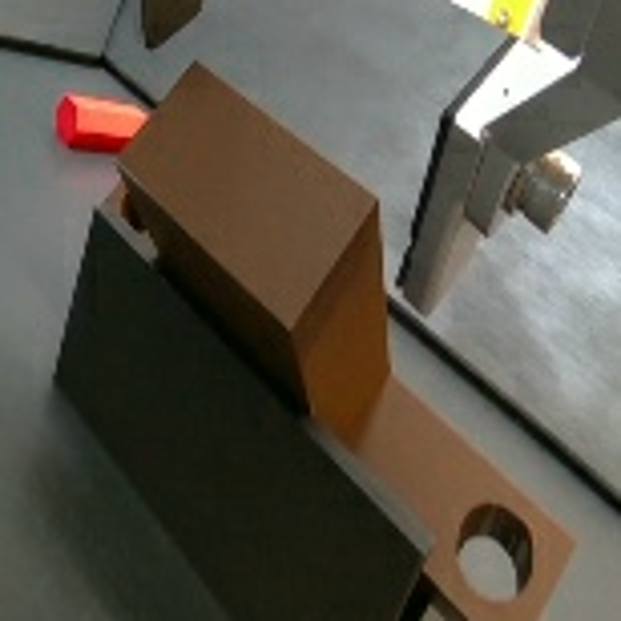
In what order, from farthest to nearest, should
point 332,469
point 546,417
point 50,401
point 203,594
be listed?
1. point 546,417
2. point 50,401
3. point 203,594
4. point 332,469

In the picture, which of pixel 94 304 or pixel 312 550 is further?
pixel 94 304

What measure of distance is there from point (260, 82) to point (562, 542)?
363mm

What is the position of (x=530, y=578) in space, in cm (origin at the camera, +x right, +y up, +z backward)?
(5.7, -5.2, -17.5)

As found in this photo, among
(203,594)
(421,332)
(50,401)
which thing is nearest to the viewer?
(203,594)

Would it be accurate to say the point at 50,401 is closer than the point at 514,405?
Yes

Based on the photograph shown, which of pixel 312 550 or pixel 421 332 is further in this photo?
pixel 421 332

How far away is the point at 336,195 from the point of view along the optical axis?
0.139m

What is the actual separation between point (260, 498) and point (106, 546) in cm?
4.3

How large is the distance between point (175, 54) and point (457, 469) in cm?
39.6

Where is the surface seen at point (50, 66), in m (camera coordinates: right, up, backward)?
(-0.194, 0.136, -0.447)

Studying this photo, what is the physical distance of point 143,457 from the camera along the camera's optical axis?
184 mm

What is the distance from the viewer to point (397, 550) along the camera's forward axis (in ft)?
0.474

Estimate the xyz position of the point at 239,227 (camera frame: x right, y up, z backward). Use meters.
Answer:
(-0.016, 0.014, -0.140)

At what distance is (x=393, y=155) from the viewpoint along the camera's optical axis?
1.431 ft

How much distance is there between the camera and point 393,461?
0.619ft

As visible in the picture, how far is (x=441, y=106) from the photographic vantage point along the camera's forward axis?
449 millimetres

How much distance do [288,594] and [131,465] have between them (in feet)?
0.189

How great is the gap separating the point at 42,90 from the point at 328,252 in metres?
0.337

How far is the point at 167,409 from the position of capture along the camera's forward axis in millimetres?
178

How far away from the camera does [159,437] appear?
0.180m

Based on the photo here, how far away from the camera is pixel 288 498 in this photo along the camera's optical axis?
0.520 ft

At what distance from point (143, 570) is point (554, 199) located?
0.405 ft
